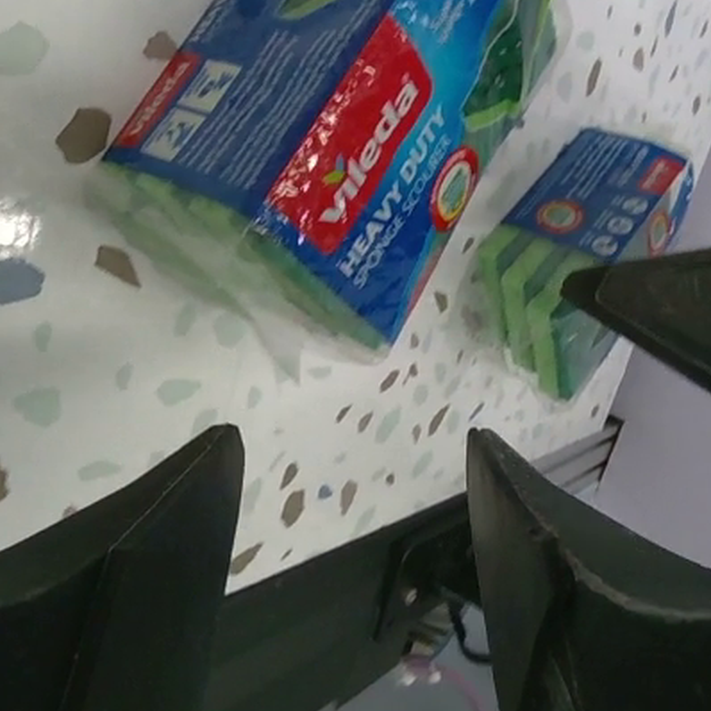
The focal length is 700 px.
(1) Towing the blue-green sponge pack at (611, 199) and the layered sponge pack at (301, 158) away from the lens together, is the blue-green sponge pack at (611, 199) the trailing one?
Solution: No
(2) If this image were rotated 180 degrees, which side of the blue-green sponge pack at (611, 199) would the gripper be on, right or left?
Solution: Right
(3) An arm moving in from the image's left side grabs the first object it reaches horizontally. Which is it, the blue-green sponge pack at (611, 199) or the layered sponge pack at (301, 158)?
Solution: The layered sponge pack
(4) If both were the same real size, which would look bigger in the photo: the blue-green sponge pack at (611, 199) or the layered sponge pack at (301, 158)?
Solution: The layered sponge pack
